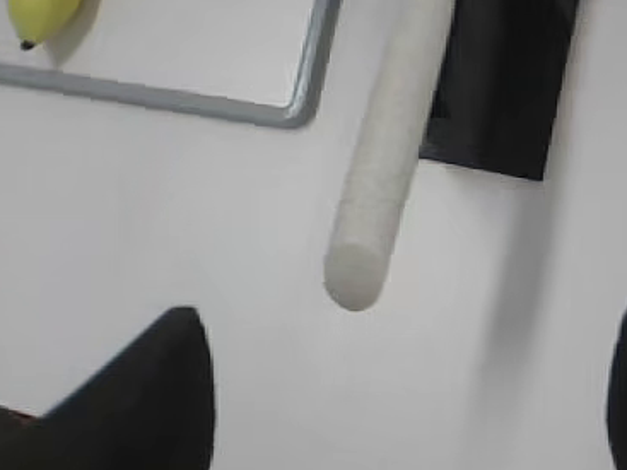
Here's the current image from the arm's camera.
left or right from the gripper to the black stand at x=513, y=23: Right.
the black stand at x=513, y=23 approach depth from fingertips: 282mm.
